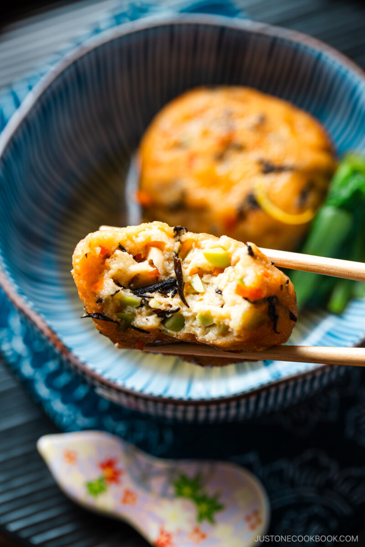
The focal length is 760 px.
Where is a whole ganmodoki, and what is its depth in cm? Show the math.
Pixel: (236, 165)
Endpoints: (139, 153), (329, 178)
Size in pixels = √((329 − 139)² + (178 − 153)²) = 192 px
True size ≈ 7.1 cm
Depth = focal length × true size / size in pixels = 760 × 7.1 / 192 = 28.1 cm
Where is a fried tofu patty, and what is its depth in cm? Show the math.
Pixel: (181, 289)
Endpoints: (73, 269), (295, 308)
Size in pixels = √((295 − 73)² + (308 − 269)²) = 225 px
True size ≈ 5.8 cm
Depth = focal length × true size / size in pixels = 760 × 5.8 / 225 = 19.6 cm
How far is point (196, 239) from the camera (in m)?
0.198
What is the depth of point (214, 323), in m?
0.192
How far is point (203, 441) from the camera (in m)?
0.271
